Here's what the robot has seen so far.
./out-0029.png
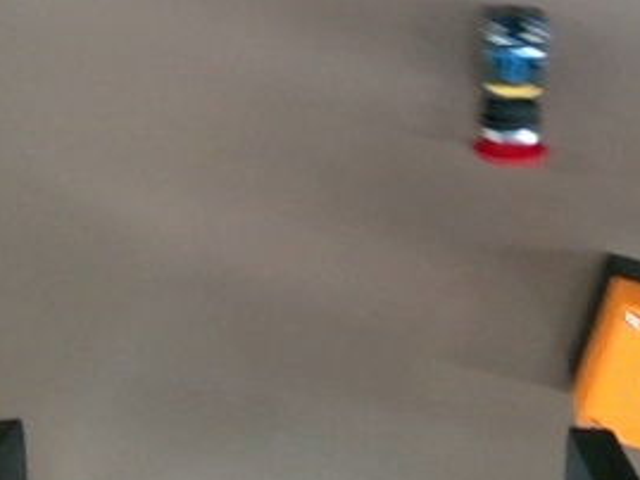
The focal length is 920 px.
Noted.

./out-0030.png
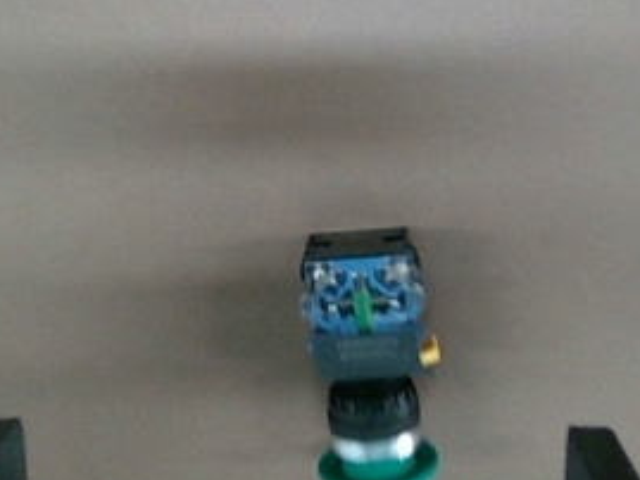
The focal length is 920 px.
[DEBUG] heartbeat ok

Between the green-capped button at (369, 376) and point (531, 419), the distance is 2.7 inches.
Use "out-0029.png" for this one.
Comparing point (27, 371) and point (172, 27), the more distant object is point (27, 371).
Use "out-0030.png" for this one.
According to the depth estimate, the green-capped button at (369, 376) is 11.3 inches from the camera.
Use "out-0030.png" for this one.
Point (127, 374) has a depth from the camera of 12.7 inches.
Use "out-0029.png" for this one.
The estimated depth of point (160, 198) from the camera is 21.3 inches.
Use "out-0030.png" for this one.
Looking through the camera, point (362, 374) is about 11.3 inches away.
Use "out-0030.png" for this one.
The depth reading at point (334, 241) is 11.7 inches.
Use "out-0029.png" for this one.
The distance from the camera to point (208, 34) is 19.4 inches.
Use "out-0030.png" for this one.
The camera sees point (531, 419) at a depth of 12.6 inches.
